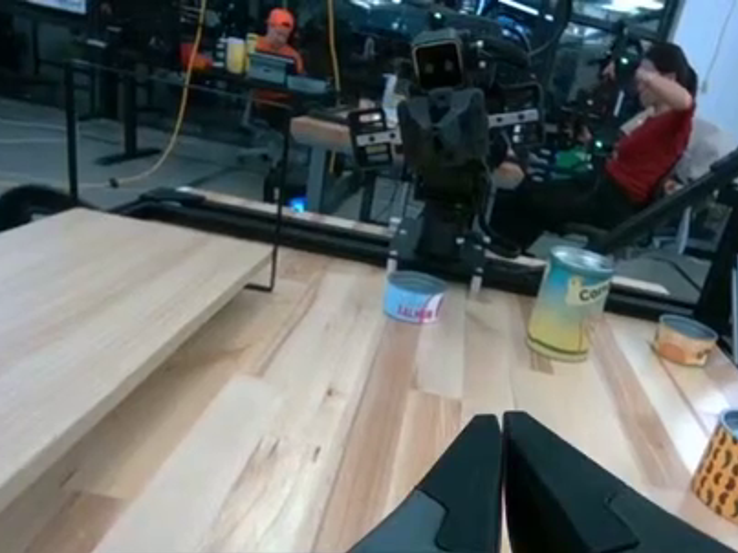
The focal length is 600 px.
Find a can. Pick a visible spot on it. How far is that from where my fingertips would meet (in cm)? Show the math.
Where the fingertips would meet: pixel (500, 439), depth ≈ 11.0 cm
Can: pixel (579, 271), depth ≈ 57.9 cm
Forward = object depth - fingertip depth = 57.9 - 11.0 = 46.9 cm
Right of the fingertips ≈ 12.1 cm
Down from the fingertips ≈ -8.1 cm
Total distance = √(forward² + right² + down²) = √(46.9² + 12.1² + (-8.1)²) = 49.1 cm
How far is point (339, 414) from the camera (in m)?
0.430
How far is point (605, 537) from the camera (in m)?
0.062
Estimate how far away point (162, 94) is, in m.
3.430
